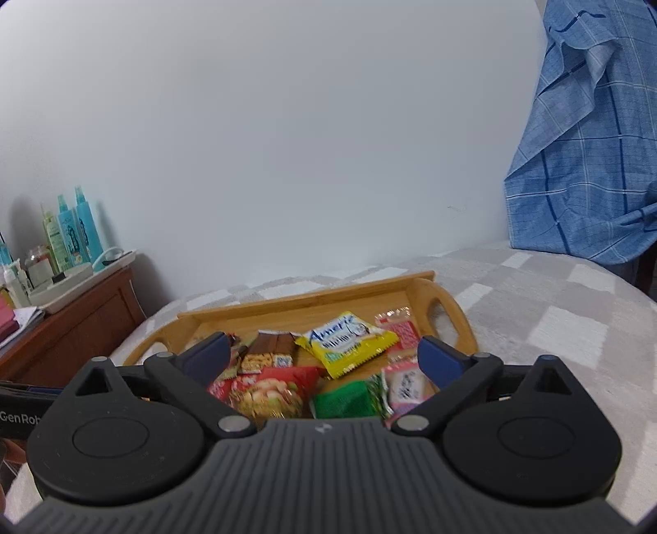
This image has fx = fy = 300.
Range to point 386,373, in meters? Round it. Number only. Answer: 0.22
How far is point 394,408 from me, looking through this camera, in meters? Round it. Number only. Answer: 0.18
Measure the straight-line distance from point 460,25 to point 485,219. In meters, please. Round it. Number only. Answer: 0.41
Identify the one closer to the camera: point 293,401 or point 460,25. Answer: point 293,401
